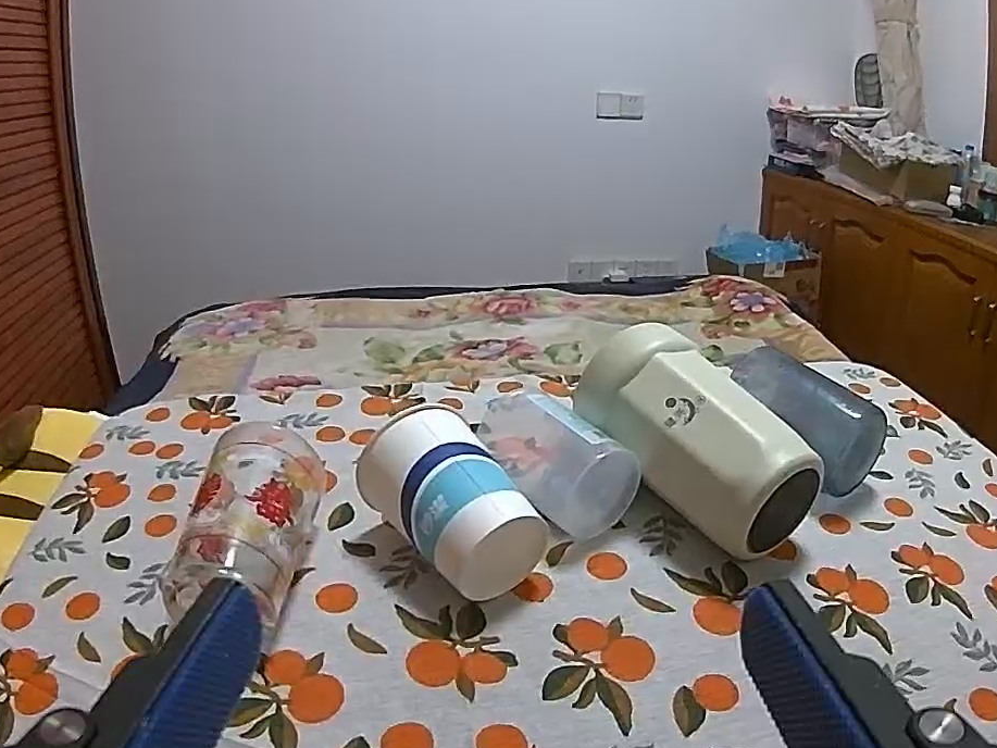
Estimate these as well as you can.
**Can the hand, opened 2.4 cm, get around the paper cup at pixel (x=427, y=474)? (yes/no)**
no

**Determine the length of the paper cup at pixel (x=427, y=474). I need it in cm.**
around 10.0 cm

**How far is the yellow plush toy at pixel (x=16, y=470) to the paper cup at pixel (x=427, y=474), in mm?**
around 497 mm

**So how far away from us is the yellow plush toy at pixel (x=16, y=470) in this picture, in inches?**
around 20.8 in

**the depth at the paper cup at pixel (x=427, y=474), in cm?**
around 31.1 cm

